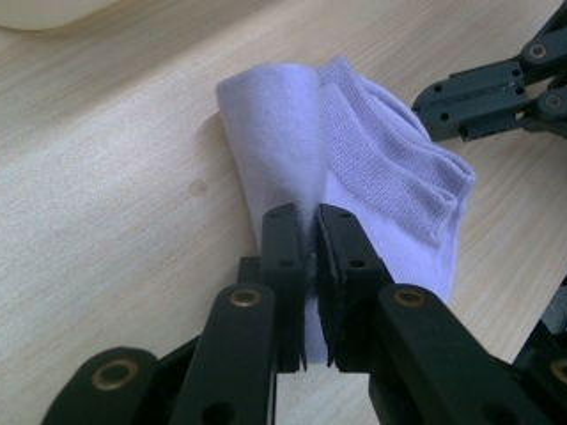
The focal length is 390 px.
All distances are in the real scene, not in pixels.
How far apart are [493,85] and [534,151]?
9.4 cm

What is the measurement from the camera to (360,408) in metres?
0.150

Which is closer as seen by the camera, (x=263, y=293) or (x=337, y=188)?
(x=263, y=293)

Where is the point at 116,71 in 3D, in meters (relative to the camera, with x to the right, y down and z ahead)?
(-0.058, -0.048, 0.130)

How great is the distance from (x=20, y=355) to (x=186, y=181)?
0.072 m

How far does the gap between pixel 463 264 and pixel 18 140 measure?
0.185m

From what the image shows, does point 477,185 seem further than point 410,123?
Yes

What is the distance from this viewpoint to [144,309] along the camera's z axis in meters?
0.123

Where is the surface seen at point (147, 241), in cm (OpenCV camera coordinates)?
(-4.5, 1.0, 12.6)

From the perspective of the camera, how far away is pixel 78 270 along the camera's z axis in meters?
0.116

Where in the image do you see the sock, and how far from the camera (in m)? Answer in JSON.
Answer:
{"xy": [371, 169], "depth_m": 0.123}

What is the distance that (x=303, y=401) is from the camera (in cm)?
14.1

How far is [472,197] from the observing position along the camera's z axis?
19.2cm

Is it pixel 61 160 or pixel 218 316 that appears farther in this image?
pixel 61 160

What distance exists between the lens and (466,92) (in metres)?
0.149

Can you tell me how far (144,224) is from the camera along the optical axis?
0.127 meters

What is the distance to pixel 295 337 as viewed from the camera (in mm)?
75

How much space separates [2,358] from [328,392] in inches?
4.24
